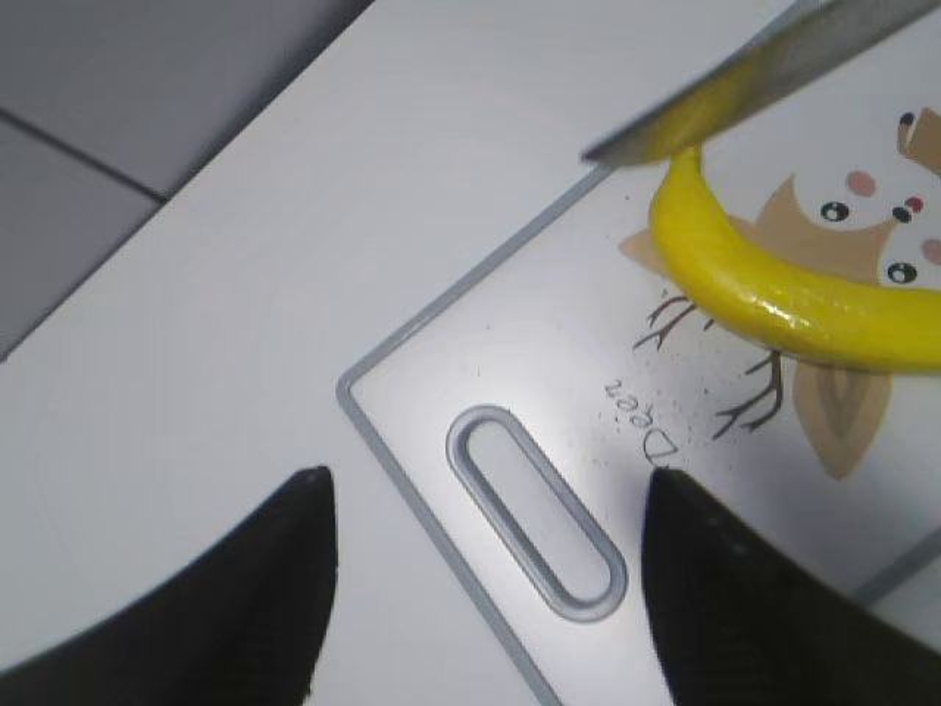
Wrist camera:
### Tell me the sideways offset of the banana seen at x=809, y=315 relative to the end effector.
right: 5.1 inches

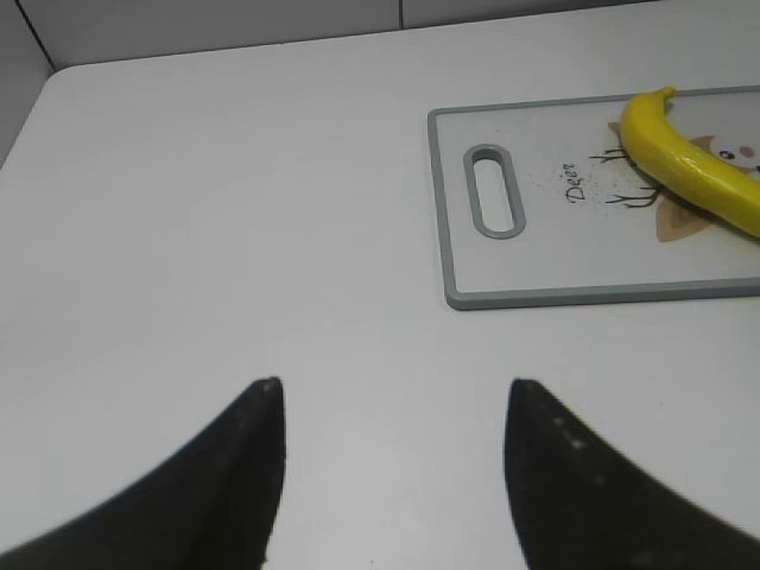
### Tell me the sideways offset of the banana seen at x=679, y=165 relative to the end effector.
right: 8.5 inches

